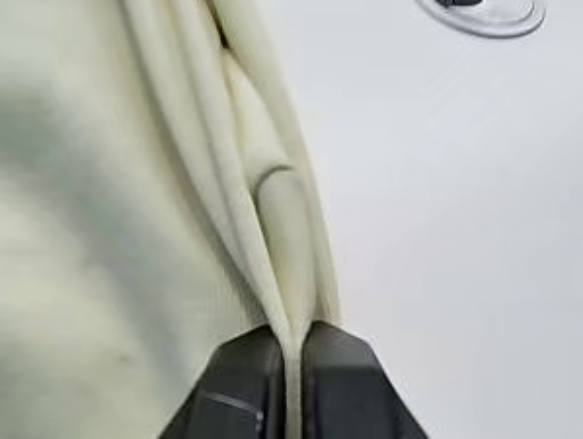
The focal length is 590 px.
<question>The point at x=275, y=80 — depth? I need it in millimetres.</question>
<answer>around 110 mm</answer>
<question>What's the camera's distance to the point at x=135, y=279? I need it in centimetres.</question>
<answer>around 10.8 cm</answer>
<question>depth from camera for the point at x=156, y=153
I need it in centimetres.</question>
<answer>around 11.4 cm</answer>
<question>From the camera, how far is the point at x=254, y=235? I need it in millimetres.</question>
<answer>around 94 mm</answer>
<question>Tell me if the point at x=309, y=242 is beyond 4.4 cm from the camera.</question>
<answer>yes</answer>
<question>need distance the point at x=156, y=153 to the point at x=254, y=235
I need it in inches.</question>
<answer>around 1.3 in</answer>
